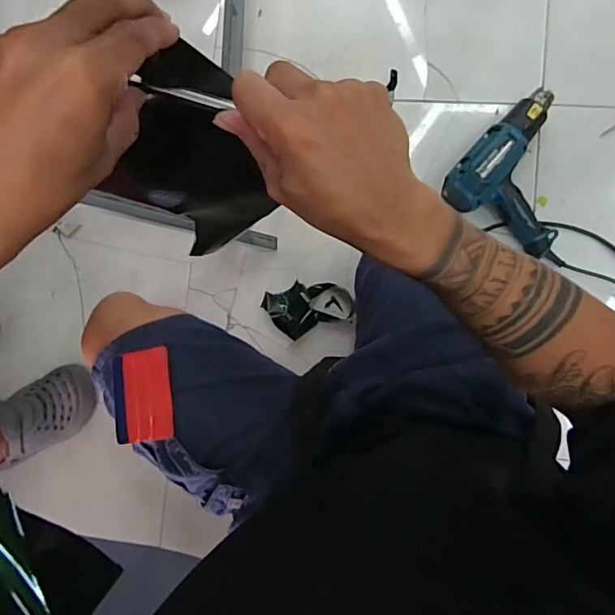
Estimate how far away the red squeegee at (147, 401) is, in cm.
53.2
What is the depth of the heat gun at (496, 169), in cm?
78.1
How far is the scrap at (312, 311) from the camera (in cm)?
83.3
